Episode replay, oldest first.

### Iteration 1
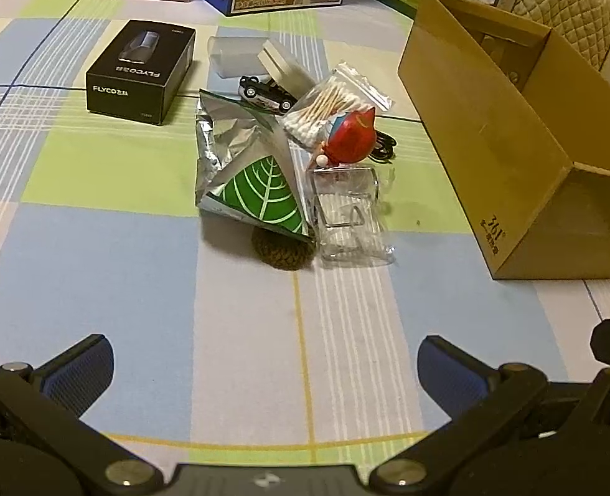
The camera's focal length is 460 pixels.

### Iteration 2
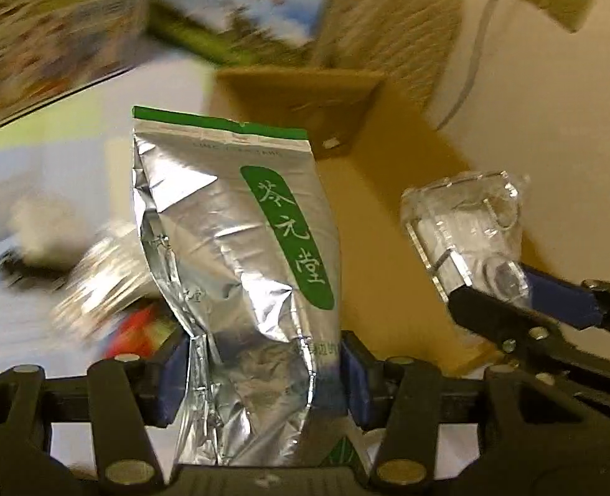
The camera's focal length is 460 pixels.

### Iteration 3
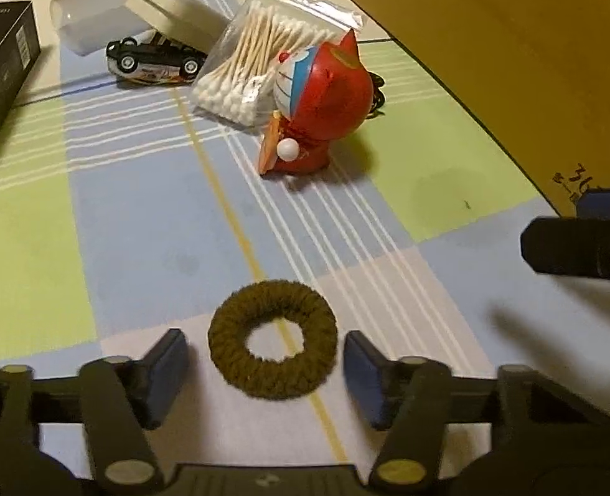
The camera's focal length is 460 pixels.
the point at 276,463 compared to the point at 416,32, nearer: The point at 276,463.
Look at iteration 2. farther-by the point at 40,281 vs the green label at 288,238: 19.0 centimetres.
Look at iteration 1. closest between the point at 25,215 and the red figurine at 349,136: The point at 25,215.
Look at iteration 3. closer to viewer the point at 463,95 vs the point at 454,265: The point at 454,265.
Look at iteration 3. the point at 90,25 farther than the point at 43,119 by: 3.7 centimetres.
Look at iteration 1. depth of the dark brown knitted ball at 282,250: 34.1 centimetres.
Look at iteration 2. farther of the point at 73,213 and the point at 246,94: The point at 246,94.
